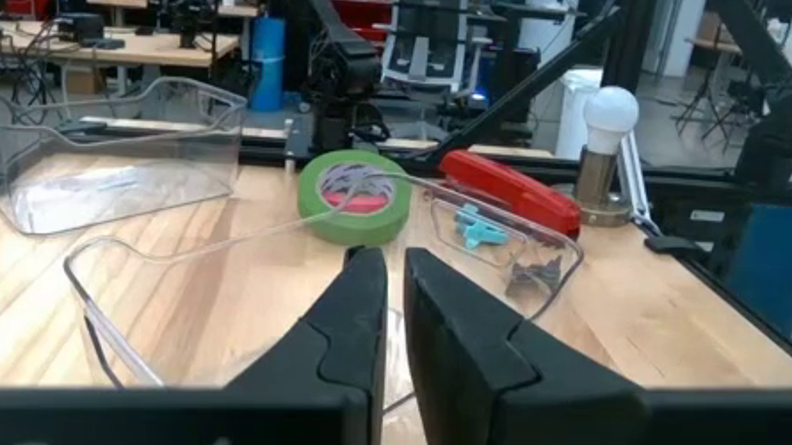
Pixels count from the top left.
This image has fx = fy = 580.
Prompt: Please find the distance between the green tape roll and the gripper's fingertips. Report lengths in m. A rough figure will do. Use a full sentence.
Response: The distance separating the green tape roll from the fingertips is 0.44 metres.

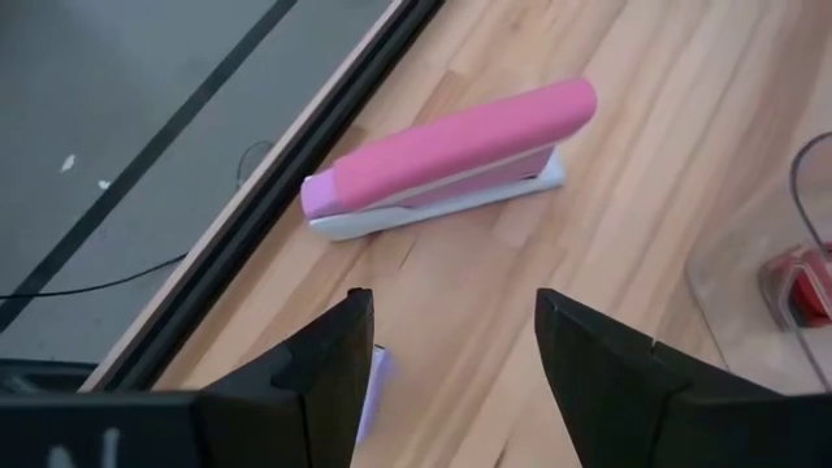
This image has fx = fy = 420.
Prompt: Please find the distance between the pink stapler and the gripper's fingertips. Report lengths in m. A rough figure will do. Use a full sentence.
Response: The distance separating the pink stapler from the fingertips is 0.13 metres.

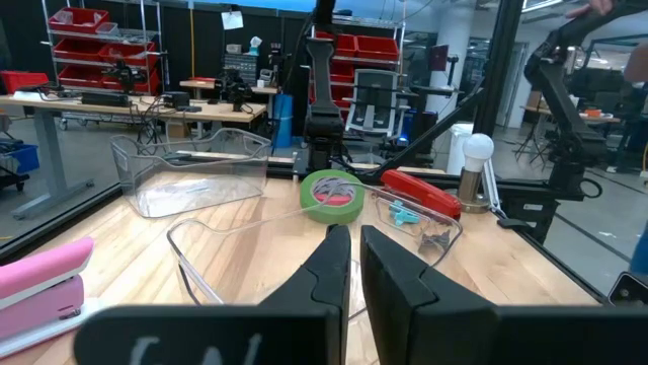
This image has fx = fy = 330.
Prompt: Please find the distance between the green tape roll and the gripper's fingertips. Report lengths in m. A rough figure will do. Use a full sentence.
Response: The distance separating the green tape roll from the fingertips is 0.44 metres.

